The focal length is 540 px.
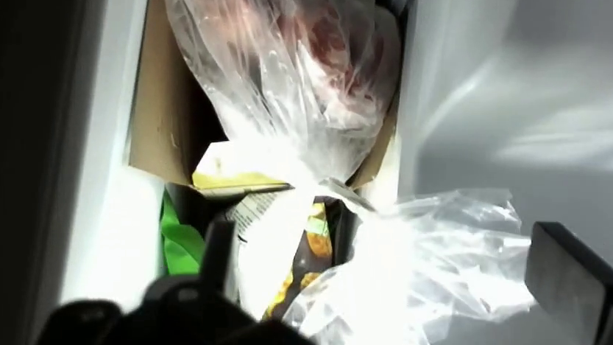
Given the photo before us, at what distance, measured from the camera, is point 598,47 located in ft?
0.731

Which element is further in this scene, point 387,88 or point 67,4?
point 387,88

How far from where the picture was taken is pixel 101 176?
0.199 metres

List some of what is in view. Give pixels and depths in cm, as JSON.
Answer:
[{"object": "green wrapper", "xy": [182, 239], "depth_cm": 38.3}]

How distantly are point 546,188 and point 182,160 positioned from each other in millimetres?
228

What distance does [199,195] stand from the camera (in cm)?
45.2

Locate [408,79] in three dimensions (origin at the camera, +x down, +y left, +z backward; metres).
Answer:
(-0.055, -0.060, -0.327)

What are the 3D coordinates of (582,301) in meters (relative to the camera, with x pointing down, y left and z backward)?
(0.031, -0.067, -0.135)

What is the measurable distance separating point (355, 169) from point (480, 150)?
0.327 ft

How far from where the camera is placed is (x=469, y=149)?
0.930 feet

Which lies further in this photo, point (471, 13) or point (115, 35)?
point (471, 13)

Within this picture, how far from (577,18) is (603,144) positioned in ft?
0.262

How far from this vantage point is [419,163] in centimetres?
28.9

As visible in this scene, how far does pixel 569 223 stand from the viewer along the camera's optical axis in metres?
0.287

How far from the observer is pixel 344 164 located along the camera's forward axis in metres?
0.353

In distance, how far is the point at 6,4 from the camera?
16.6 centimetres

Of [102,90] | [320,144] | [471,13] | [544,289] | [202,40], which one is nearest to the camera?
[544,289]

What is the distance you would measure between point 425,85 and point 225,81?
110 mm
